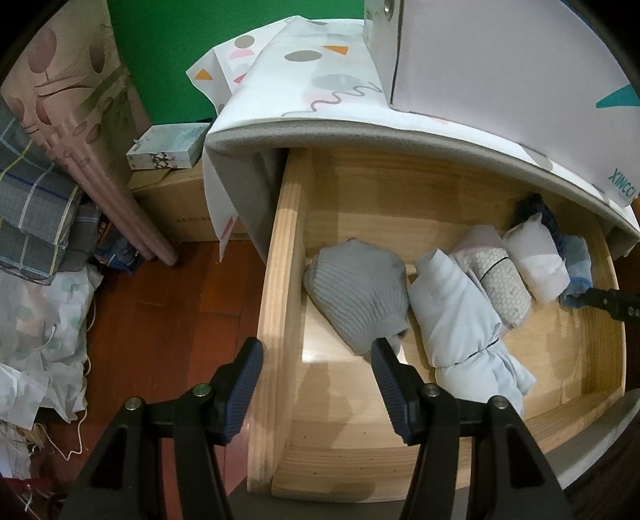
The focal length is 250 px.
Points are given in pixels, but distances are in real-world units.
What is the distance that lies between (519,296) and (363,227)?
16.9 cm

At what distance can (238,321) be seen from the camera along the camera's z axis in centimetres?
54.7

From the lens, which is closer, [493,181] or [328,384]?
[328,384]

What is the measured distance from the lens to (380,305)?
0.590 ft

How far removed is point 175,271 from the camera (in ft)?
1.985

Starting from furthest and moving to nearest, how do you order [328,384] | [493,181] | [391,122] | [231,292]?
1. [231,292]
2. [493,181]
3. [328,384]
4. [391,122]

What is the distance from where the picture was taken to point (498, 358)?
0.144 m

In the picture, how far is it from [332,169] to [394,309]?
178 mm

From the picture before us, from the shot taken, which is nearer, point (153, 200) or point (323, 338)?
point (323, 338)

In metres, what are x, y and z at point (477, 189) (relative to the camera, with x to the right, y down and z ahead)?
(0.211, -0.112, 0.260)

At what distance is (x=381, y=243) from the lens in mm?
242

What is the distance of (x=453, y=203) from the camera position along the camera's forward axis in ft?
0.840

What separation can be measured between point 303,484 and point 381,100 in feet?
0.738

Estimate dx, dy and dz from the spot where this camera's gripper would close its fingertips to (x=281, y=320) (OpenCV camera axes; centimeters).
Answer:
(-2.1, -0.8, 1.2)

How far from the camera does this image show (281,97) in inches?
4.67

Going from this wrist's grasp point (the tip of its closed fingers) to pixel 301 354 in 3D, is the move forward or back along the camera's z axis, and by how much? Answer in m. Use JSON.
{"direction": "forward", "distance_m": 0.073}

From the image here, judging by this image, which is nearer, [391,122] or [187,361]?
[391,122]

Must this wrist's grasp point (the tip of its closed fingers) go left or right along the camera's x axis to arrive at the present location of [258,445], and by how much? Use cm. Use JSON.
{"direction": "left", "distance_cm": 3.3}

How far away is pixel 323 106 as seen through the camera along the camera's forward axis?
0.112 meters

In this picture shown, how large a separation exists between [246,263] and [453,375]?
54.0cm

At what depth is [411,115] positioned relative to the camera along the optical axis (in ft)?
0.355

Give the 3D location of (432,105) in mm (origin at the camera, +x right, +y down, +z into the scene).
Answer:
(65, -96, 103)

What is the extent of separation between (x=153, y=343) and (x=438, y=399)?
2.225 ft

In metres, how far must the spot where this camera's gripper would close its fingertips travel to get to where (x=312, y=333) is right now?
0.082

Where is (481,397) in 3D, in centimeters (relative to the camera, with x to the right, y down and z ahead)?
(12.2, 9.0, 13.6)

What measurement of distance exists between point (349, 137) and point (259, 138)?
46 mm

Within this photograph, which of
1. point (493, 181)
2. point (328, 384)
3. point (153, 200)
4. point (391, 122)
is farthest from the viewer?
point (153, 200)
